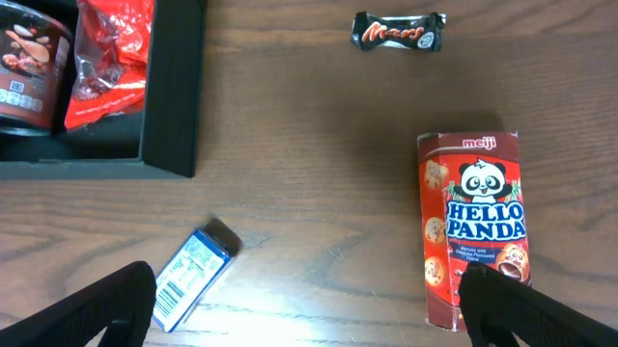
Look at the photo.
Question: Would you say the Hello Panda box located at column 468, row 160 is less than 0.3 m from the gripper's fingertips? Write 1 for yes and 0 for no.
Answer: 1

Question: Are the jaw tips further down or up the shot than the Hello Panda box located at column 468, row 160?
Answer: down

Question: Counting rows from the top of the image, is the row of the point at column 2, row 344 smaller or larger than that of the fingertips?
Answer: larger

